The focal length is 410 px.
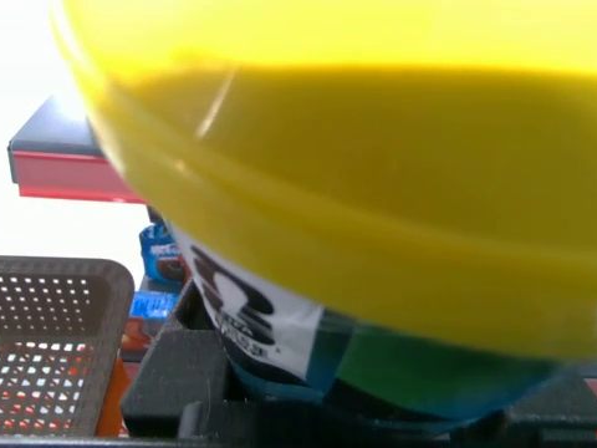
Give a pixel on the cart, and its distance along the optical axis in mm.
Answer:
(16, 269), 342 mm

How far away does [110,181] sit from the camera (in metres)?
0.37

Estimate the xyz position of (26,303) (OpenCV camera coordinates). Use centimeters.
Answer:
(-23.9, 6.9, 35.5)

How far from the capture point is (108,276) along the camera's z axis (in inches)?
13.68

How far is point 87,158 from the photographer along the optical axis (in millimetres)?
364

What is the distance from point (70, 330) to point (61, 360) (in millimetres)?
28

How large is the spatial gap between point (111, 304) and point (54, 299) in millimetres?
62

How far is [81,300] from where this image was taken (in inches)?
14.01

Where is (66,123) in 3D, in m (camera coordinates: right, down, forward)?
(-0.223, -0.096, 0.390)

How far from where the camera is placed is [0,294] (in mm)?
349

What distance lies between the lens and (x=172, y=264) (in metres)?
0.73

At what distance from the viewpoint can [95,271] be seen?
0.35m

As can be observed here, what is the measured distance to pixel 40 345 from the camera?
375mm
